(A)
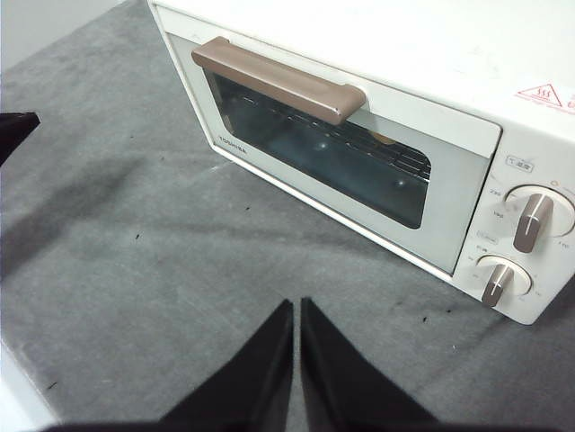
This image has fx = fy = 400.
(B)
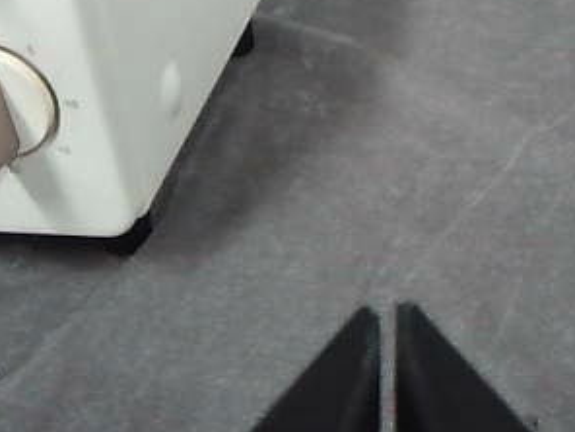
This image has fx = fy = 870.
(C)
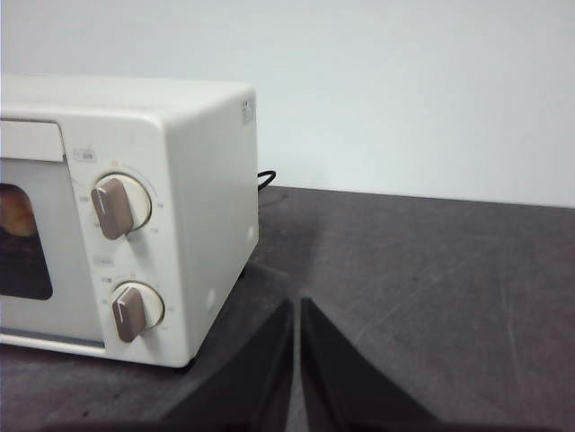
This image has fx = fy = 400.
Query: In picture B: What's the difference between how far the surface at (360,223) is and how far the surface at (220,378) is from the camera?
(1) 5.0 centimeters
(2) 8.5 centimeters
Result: 1
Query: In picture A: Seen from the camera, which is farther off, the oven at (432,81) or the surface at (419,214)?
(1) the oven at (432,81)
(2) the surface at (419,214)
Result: 2
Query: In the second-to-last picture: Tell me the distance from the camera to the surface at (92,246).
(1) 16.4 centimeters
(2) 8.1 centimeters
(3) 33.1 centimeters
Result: 3
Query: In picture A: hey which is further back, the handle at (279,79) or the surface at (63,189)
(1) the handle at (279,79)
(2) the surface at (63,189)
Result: 2
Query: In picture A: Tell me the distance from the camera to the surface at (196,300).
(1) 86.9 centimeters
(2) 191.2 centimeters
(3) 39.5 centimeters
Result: 3
